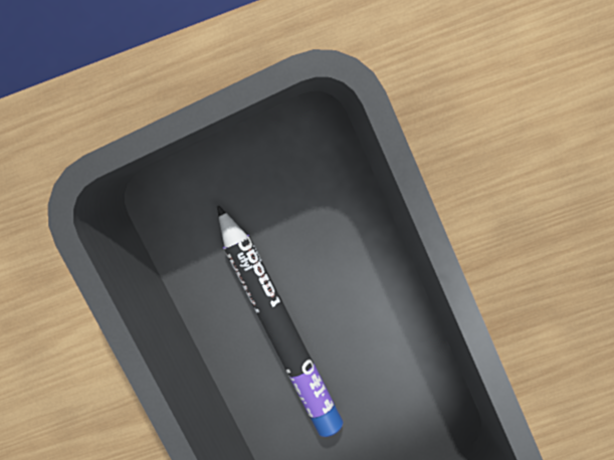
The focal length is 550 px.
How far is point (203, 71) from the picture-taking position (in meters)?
0.200

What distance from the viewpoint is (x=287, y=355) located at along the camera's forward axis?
204mm

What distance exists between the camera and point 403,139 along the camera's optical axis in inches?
6.10

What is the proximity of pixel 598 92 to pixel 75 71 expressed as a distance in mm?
192

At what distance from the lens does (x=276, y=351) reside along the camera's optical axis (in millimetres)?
206

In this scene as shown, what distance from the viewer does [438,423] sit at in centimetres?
22.1

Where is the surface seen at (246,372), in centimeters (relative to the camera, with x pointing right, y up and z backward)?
(-2.4, -5.6, -21.6)

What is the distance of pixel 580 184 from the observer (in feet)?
0.688

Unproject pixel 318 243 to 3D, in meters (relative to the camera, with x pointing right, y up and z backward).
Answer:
(0.004, -0.005, -0.208)

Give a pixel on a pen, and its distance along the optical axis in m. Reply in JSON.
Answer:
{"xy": [279, 326], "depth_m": 0.202}

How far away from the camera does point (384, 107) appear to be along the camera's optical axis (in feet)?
0.503

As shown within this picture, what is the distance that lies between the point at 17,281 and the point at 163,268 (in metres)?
0.058

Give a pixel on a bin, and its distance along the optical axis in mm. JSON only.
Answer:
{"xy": [331, 275], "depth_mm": 210}

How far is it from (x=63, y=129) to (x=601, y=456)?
24.9cm

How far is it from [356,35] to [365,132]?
0.046 meters

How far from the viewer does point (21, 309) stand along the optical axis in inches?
8.40
